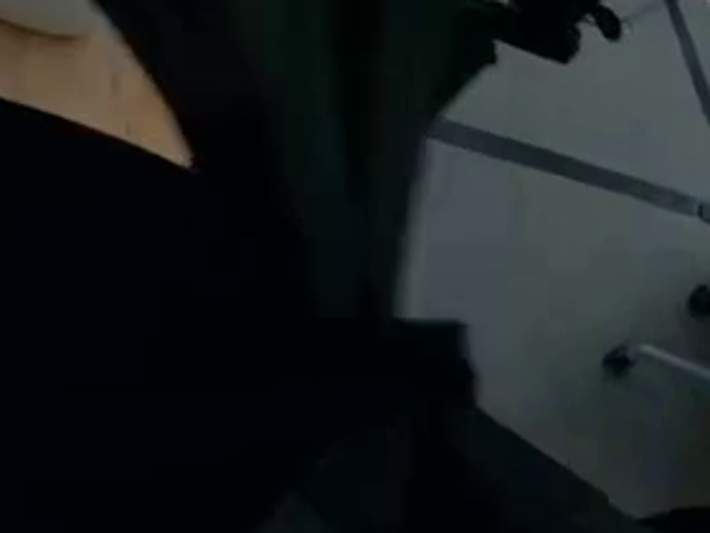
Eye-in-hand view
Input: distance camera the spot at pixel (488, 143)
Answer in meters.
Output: Approx. 1.935 meters.
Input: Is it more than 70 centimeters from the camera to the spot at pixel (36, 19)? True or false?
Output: False.
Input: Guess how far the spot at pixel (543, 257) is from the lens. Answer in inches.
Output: Approx. 71.4 inches.
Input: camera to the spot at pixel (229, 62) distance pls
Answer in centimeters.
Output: Approx. 10.0 centimeters.
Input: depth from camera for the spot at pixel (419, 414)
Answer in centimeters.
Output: Approx. 10.9 centimeters.
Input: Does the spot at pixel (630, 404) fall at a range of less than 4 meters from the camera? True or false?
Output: True.
